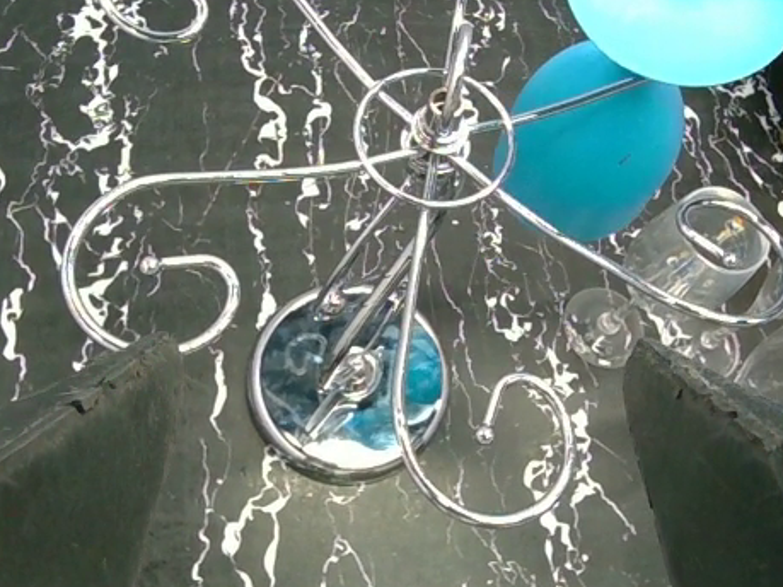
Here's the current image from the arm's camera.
how far in front of the tool tip is the rack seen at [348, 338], along the approach
Use inches.
5.7 in.
How far is the rack laterally from where the fingertips are, in inches?
Left by 1.3 in.
